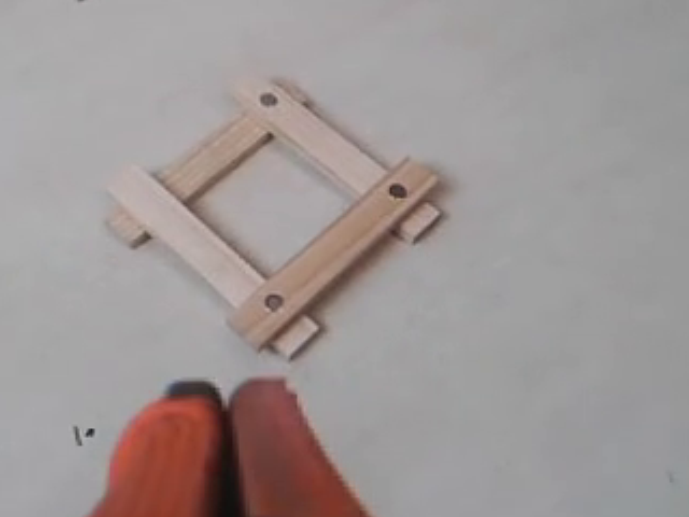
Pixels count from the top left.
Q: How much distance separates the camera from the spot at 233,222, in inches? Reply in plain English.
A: In camera coordinates, the spot at 233,222 has a depth of 17.9 in.
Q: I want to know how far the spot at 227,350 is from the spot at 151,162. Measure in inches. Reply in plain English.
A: As the crow flies, the spot at 227,350 to the spot at 151,162 is 3.9 in.
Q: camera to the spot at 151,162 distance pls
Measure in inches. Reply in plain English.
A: The spot at 151,162 lies at roughly 18.4 in from the camera.
